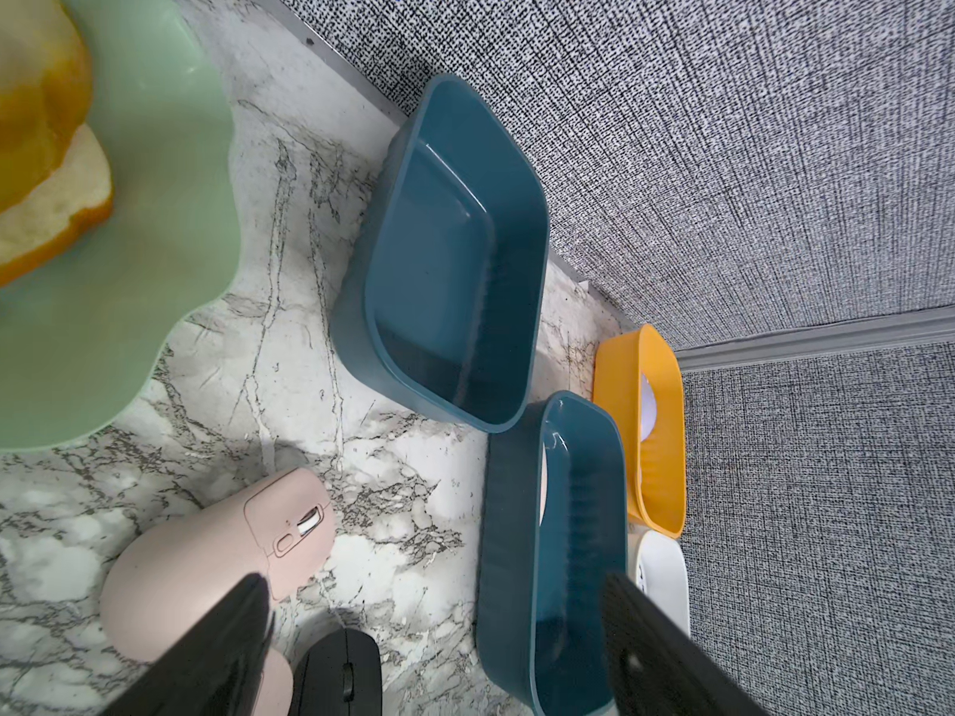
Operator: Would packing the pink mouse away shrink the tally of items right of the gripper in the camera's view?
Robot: no
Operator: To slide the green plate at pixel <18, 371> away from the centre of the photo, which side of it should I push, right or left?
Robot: right
